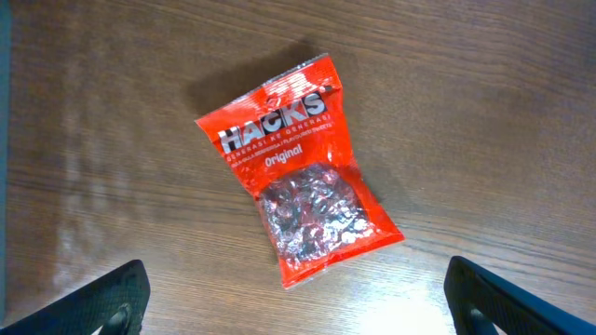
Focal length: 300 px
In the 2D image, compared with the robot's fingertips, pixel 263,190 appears higher.
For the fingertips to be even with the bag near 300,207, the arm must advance 12.8 centimetres.
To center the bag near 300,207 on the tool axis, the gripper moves 0.2 centimetres to the right and 5.9 centimetres down.
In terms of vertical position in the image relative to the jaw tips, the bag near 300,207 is further up.
